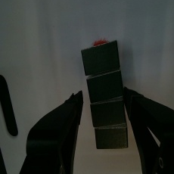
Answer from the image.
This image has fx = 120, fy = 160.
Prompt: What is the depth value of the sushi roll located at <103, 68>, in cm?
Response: 11.9

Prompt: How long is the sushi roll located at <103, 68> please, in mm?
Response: 36

